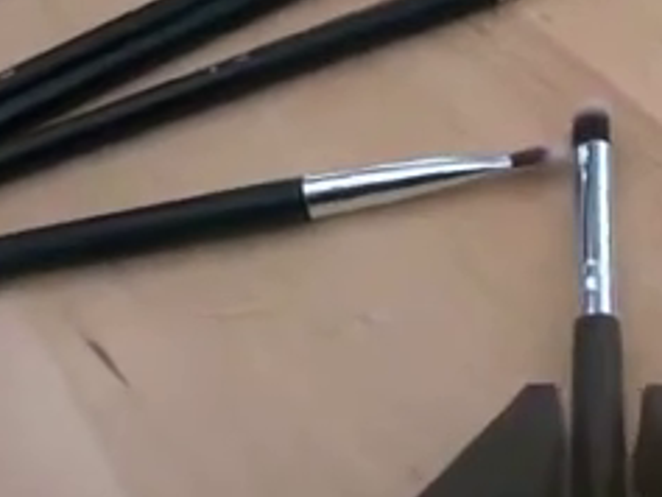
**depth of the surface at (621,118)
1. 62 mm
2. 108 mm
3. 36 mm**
2.

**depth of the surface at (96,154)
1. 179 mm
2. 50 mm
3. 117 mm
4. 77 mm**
3.

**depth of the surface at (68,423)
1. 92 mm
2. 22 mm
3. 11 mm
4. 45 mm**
1.

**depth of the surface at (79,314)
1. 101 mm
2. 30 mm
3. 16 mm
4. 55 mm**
1.

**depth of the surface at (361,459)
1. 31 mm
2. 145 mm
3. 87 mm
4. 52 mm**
3.

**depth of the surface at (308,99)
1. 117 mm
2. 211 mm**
1.

